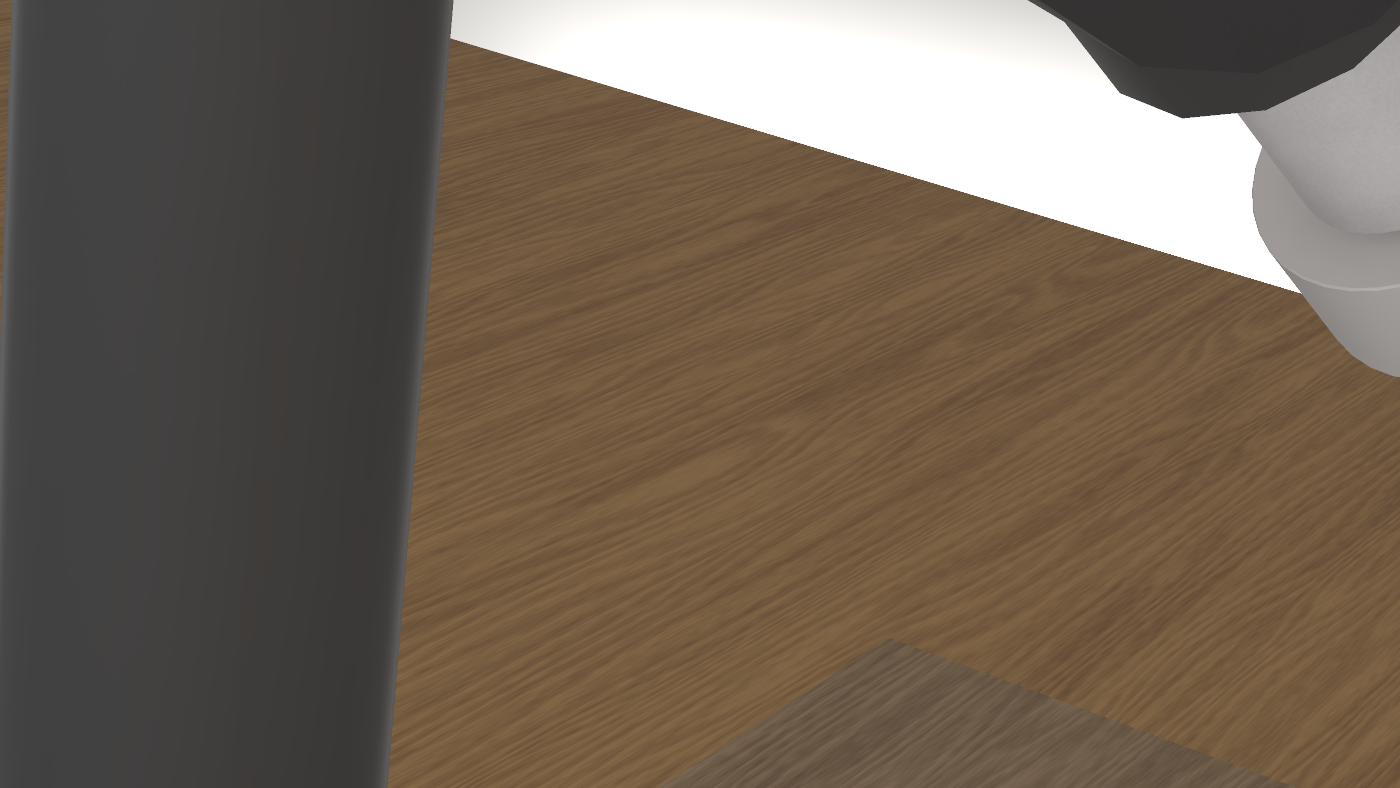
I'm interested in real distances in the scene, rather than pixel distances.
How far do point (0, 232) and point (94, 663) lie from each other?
3728 mm

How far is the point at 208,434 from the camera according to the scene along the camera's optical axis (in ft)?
1.919

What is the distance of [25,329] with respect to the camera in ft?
1.949

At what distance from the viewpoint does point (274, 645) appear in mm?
605

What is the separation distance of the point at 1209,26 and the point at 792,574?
3029 mm

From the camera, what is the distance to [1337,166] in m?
0.640

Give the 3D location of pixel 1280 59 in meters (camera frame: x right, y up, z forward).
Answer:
(0.100, 0.057, 0.554)

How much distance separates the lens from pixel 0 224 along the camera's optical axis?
4.266 metres

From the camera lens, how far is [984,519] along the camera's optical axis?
382.2cm

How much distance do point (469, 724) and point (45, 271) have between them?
2517mm

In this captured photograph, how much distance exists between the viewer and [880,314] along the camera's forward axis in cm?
451.9

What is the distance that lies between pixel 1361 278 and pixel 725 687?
8.591ft

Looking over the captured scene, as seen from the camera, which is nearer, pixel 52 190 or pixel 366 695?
pixel 52 190

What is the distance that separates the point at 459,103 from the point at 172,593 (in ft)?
15.312

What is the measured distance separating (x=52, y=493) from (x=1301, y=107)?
0.250 m

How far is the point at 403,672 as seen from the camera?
316.3cm

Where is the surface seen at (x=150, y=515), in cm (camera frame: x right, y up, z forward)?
(-10.0, -2.2, 59.0)

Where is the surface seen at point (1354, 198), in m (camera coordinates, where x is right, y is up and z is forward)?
(0.131, 0.039, 0.647)

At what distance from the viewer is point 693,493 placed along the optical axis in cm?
374.8
